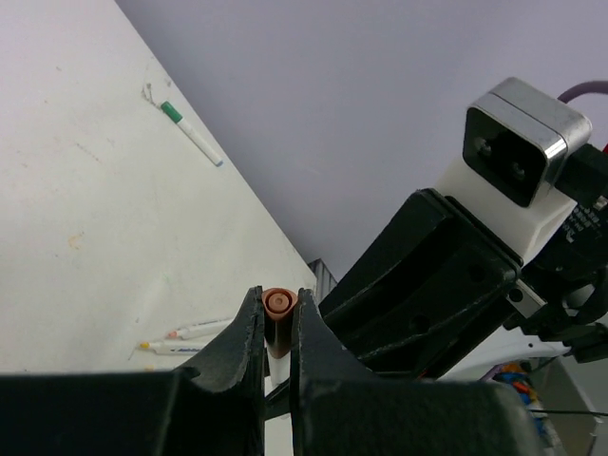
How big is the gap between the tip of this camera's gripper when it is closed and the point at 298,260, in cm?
56.0

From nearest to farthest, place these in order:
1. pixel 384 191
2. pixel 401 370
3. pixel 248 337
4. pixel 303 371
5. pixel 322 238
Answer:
pixel 303 371 < pixel 248 337 < pixel 401 370 < pixel 384 191 < pixel 322 238

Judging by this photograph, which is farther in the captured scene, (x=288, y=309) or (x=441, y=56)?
(x=441, y=56)

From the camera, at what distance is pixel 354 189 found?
0.702 meters

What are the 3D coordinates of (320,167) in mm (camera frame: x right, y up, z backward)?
(19, 116, -682)

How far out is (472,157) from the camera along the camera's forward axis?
16.7 cm

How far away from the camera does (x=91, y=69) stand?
417mm

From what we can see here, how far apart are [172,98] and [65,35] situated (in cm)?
16.0

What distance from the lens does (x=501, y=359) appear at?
0.463 m

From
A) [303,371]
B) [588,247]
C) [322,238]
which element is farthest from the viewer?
[322,238]

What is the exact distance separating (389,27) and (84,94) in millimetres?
427

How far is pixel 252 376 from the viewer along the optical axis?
0.086 meters

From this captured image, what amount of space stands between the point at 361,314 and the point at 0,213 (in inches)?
10.70

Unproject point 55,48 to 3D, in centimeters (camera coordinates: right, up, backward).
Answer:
(-26.6, 19.0, -38.3)

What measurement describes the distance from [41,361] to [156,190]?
226mm

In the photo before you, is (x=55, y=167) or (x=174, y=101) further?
(x=174, y=101)

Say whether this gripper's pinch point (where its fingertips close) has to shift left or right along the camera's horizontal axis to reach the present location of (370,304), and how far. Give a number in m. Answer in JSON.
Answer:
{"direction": "right", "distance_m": 0.037}

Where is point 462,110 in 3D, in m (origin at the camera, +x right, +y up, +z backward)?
(0.251, 0.198, -0.607)

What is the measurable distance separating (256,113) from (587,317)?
0.543m

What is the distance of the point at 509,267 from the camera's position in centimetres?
15.1

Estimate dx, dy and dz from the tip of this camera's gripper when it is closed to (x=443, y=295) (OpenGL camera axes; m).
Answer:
(0.065, -0.003, -0.010)

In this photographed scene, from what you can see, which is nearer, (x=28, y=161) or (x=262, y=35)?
(x=28, y=161)

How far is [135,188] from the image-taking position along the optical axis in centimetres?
40.1

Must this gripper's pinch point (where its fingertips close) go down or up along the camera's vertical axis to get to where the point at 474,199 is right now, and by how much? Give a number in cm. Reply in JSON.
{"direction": "up", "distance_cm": 3.9}

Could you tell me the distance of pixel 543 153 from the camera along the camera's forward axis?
0.130 metres

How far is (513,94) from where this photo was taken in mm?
143

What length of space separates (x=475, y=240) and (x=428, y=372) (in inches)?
2.95
